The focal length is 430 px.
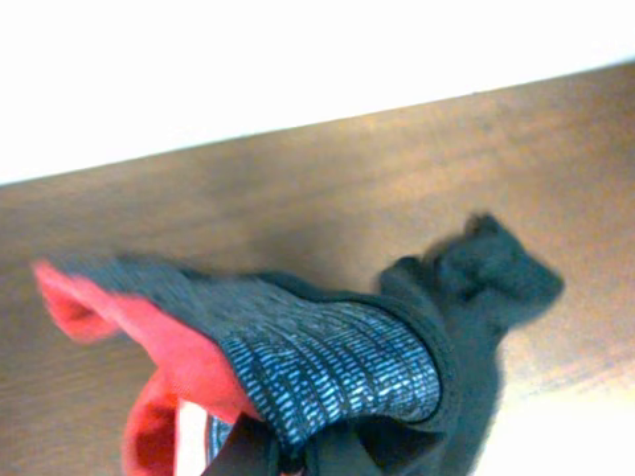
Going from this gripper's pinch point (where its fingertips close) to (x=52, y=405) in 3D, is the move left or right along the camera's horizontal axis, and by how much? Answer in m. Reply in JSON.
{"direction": "left", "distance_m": 0.237}

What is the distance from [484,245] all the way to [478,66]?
0.857 feet

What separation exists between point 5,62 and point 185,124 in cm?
18.3

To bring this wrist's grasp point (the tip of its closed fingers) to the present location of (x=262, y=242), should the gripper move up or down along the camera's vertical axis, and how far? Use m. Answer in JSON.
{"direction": "up", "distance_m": 0.029}

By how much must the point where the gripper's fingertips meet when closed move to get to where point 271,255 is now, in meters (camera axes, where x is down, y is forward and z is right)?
(-0.014, 0.385, -0.046)

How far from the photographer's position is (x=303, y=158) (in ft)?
1.80

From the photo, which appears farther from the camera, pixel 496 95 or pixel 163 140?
pixel 496 95

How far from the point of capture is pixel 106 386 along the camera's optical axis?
1.286 ft

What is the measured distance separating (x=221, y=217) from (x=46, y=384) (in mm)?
238

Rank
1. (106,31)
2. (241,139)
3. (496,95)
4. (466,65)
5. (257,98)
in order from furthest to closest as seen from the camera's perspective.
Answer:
(496,95) > (466,65) > (241,139) > (257,98) > (106,31)

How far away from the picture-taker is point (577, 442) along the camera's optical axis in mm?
444

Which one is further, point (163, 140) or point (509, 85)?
point (509, 85)

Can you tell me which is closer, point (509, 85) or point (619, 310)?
point (619, 310)

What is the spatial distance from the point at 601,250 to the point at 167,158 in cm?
55.9

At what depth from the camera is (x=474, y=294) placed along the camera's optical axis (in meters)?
0.47

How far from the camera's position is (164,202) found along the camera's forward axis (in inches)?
19.21

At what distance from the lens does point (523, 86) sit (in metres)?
0.68

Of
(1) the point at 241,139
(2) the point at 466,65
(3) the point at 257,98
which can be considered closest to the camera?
(3) the point at 257,98

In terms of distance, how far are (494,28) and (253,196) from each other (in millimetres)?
367

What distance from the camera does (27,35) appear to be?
0.34 meters

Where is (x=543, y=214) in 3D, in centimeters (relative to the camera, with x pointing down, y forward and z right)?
(-3.0, 57.1, 29.3)

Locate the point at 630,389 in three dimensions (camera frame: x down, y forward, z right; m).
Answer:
(0.166, 0.480, 0.341)

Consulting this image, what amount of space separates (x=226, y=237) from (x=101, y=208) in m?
0.15

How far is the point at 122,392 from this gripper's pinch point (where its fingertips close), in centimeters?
36.4

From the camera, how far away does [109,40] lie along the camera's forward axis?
1.210 ft

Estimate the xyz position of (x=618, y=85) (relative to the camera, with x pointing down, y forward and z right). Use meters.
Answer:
(-0.251, 0.722, 0.494)

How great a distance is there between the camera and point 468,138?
24.04 inches
